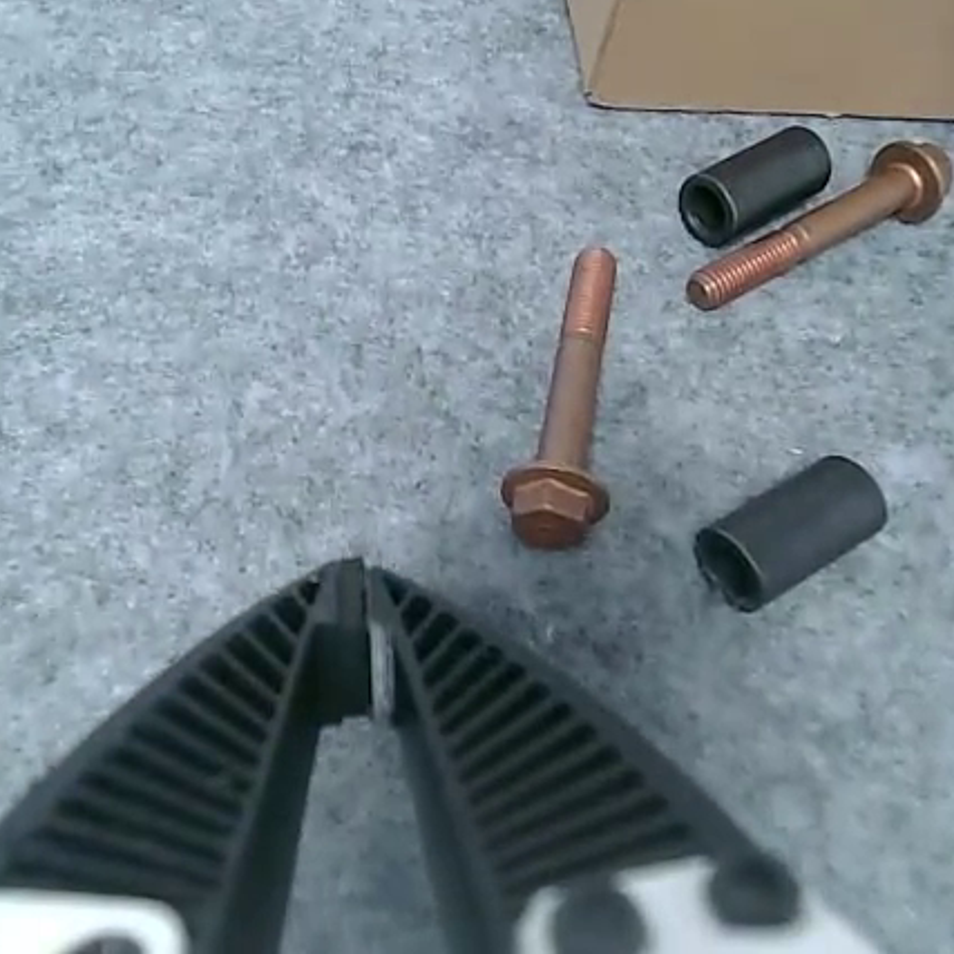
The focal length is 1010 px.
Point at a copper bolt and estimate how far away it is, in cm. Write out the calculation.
Pixel: (910, 173)
Edge pixels: (714, 310), (947, 155)
Size in the image = √((947 − 714)² + (310 − 155)²) = 280 px
Physical size ≈ 7.0 cm
Depth = focal length × physical size / size in the image = 1010 × 7.0 / 280 = 25.2 cm
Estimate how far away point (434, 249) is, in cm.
23.5
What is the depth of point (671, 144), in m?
0.261
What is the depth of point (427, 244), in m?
0.236
